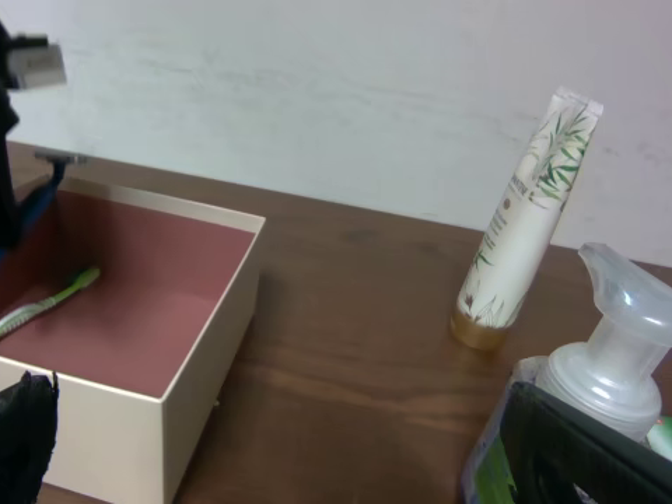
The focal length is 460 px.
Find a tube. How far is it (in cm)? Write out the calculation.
Location: (507, 259)
Edges: (469, 346), (578, 96)
Size in the image = sqrt((578 - 469)^2 + (346 - 96)^2) = 273 px
Actual size ≈ 20.4 cm
Distance from the camera = focal length * actual size / size in the image = 460 * 20.4 / 273 = 34.4 cm
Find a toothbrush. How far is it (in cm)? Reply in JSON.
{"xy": [31, 310], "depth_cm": 34.8}
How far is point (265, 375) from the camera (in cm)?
33.1
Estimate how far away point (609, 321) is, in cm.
17.8
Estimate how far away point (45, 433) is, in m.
0.091
